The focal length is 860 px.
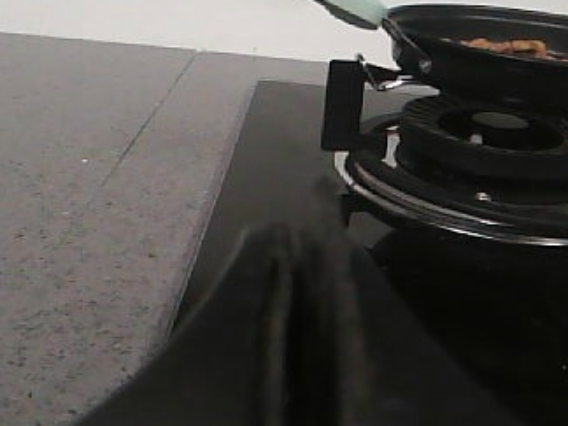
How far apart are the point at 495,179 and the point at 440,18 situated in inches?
5.14

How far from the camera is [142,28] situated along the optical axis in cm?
74.0

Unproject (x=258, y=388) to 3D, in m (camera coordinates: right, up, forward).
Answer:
(-0.002, -0.015, 0.079)

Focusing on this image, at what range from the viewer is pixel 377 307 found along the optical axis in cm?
9.7

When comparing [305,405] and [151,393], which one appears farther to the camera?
[305,405]

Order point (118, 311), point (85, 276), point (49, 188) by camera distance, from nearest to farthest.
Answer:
1. point (118, 311)
2. point (85, 276)
3. point (49, 188)

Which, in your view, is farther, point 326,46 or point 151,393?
point 326,46

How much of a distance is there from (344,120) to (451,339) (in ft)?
0.523

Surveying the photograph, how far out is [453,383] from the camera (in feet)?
0.267

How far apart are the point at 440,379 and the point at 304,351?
3.1 centimetres

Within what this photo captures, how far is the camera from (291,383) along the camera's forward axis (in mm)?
102

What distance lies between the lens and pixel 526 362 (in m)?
0.319

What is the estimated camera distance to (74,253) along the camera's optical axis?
378mm

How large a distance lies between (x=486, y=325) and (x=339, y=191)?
0.444 feet

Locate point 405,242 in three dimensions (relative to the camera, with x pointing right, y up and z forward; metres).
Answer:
(0.057, -0.014, 0.403)

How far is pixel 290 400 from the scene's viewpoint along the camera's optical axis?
98mm

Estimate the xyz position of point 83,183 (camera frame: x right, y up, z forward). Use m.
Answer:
(-0.104, 0.016, 0.451)

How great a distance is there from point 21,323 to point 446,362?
26.5 cm

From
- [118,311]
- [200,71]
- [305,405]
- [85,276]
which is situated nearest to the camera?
[305,405]

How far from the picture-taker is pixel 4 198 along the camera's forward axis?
42.5 cm

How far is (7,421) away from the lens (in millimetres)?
275

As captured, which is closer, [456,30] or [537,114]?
[537,114]
